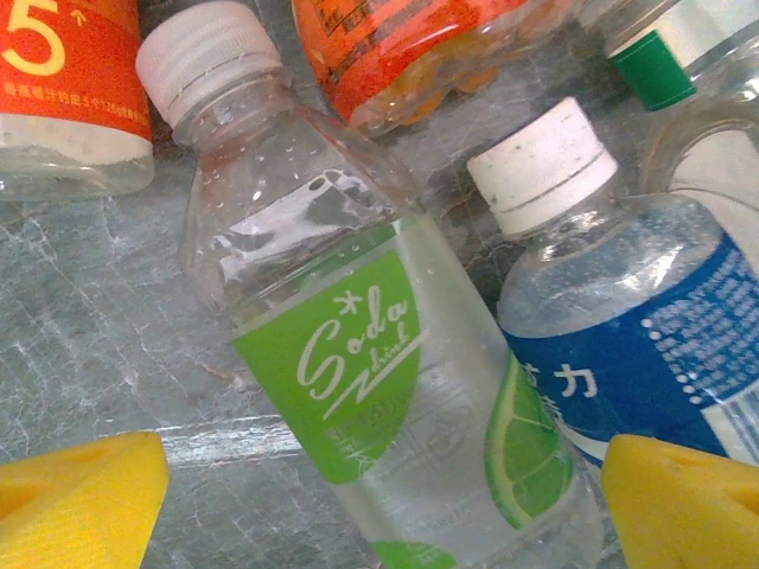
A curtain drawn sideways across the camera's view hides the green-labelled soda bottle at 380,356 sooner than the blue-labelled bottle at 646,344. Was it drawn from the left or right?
Left

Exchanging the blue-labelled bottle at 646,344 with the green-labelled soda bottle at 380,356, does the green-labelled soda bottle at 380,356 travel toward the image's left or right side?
Right

